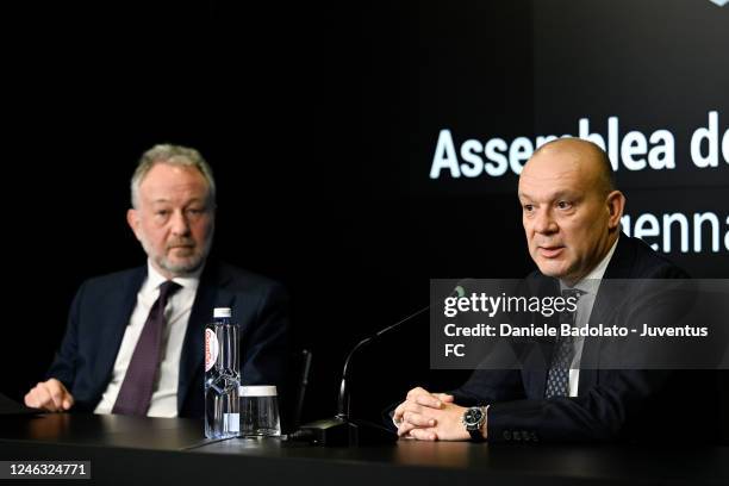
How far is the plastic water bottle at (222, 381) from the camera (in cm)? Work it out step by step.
Edge pixels: (222, 307), (222, 439)
Actual span ≈ 30.9 cm
Span in the image = 439 - 307 = 132 px
Focal length ≈ 2040 px
Depth = focal length × actual span / span in the image = 2040 × 30.9 / 132 = 477.5 cm
